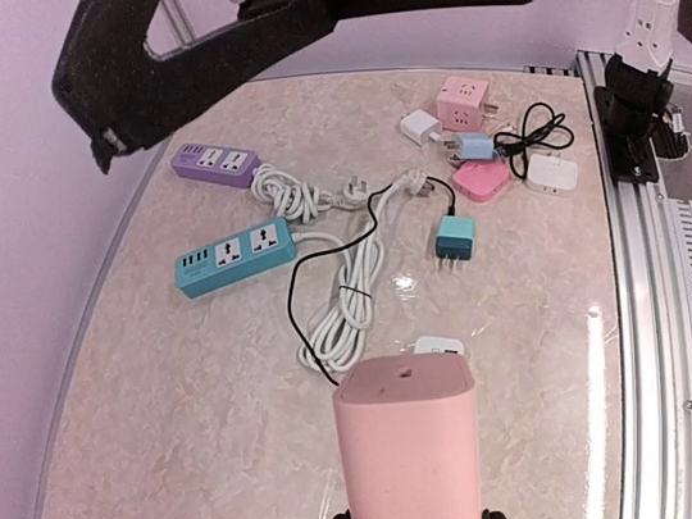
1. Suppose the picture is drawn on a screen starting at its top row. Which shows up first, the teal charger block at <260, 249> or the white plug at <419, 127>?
the white plug
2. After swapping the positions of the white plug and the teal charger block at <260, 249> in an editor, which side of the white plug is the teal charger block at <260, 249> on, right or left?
right
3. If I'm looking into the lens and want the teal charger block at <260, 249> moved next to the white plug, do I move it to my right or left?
left
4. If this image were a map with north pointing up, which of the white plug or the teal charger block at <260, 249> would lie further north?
the white plug
